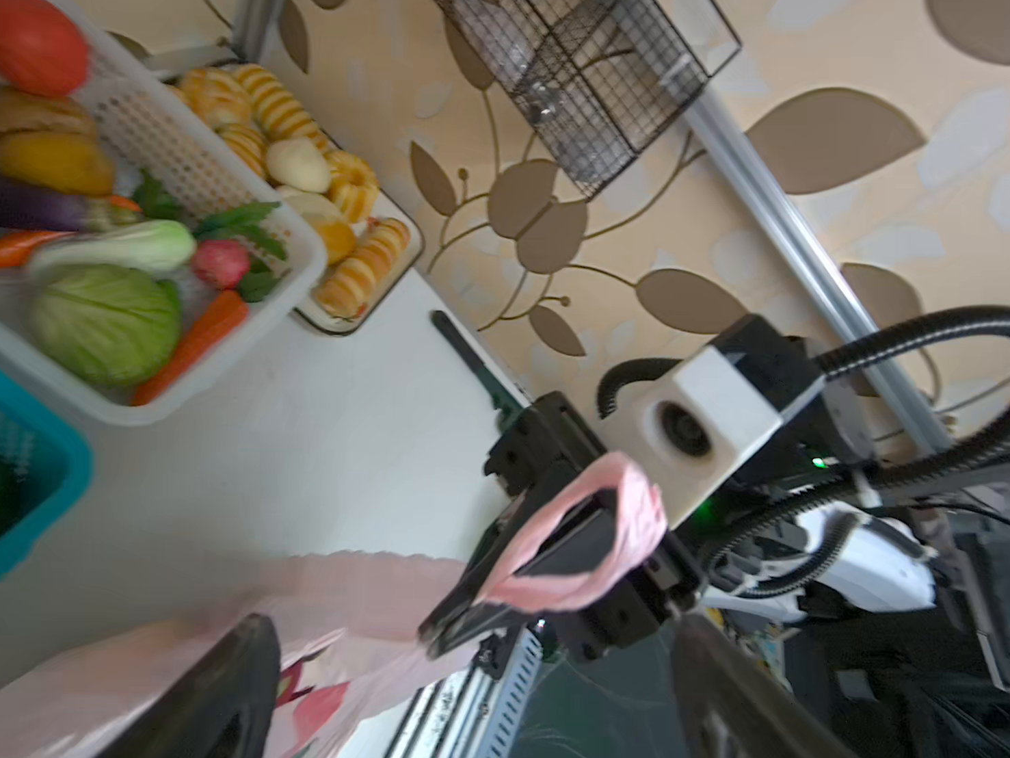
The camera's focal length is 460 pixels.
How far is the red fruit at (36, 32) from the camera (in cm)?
37.6
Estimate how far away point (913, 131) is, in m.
0.428
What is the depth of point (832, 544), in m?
0.299
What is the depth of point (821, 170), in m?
0.474
